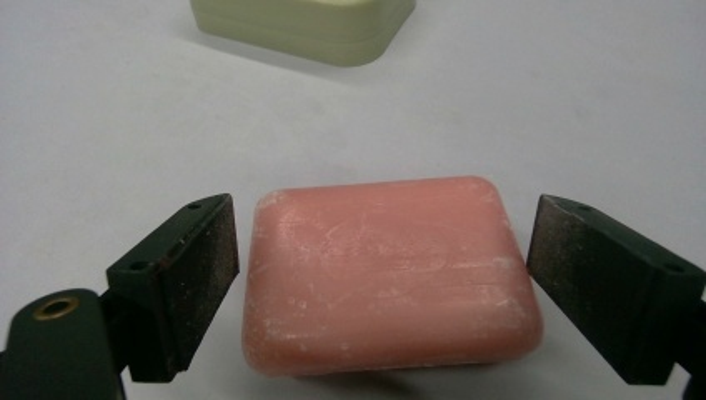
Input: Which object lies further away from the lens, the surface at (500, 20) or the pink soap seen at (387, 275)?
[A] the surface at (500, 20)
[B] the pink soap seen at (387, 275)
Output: [A] the surface at (500, 20)
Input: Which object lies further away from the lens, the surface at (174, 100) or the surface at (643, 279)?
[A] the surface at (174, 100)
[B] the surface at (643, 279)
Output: [A] the surface at (174, 100)
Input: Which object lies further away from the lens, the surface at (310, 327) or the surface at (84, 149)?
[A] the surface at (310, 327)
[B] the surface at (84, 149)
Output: [B] the surface at (84, 149)
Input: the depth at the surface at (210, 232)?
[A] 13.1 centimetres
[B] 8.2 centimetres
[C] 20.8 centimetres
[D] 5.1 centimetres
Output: [B] 8.2 centimetres
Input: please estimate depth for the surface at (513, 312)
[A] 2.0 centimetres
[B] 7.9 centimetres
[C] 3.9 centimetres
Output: [B] 7.9 centimetres
